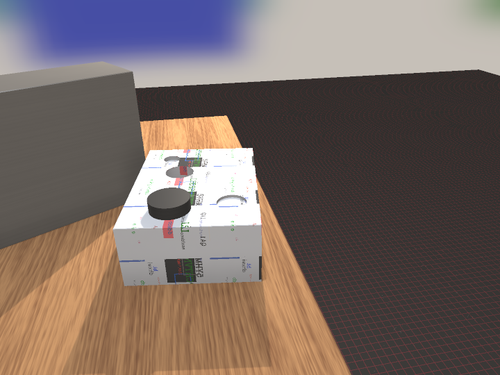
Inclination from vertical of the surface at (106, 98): 0 degrees
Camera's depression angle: 28 degrees
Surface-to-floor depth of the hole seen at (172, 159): 0.2 in
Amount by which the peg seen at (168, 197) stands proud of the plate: 0.5 in
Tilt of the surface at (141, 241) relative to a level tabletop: 90 degrees
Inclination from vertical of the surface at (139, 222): 90 degrees
